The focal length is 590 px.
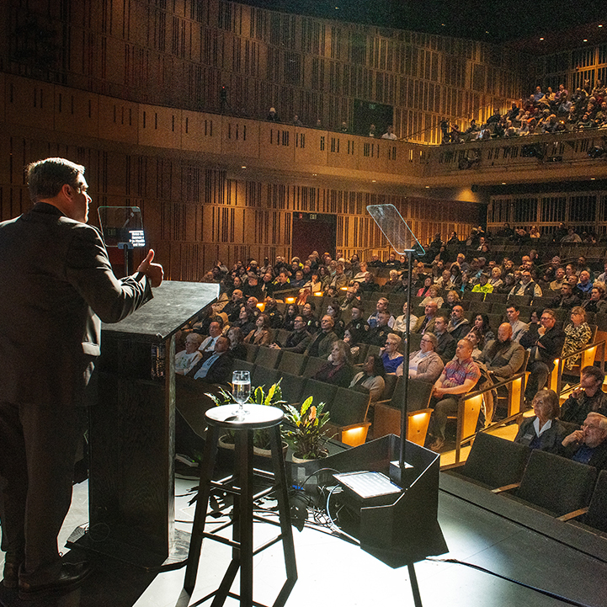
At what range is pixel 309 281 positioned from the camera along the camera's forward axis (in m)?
8.98

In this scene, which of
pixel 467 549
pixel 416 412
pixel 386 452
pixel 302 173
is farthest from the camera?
pixel 302 173

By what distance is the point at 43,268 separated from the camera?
4.58 feet

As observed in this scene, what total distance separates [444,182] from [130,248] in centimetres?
1102

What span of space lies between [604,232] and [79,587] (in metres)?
13.0

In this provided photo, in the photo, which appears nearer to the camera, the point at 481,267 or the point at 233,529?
the point at 233,529

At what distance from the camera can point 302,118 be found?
1263cm

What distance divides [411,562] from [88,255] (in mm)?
1238

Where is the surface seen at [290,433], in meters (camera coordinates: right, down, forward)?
(-0.05, 0.50, 2.27)

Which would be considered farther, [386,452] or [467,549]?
[386,452]

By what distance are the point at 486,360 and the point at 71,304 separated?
12.8 feet

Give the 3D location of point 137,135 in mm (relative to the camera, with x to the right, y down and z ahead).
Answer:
(-2605, -2645, 9211)

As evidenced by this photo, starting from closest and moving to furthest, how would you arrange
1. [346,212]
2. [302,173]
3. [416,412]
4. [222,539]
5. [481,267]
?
1. [222,539]
2. [416,412]
3. [481,267]
4. [302,173]
5. [346,212]

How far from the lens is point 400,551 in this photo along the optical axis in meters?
1.81

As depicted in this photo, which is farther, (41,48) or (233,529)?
(41,48)

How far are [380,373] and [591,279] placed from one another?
4085mm

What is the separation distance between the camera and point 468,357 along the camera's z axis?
4.10 m

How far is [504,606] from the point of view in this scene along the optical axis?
1.56 meters

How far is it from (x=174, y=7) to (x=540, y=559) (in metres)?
11.3

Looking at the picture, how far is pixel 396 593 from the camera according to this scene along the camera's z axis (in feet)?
5.27

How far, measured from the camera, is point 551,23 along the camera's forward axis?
13.1 metres

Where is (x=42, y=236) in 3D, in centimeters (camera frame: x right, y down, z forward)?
(-63, -16, 141)

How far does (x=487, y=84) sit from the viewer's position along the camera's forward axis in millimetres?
14930
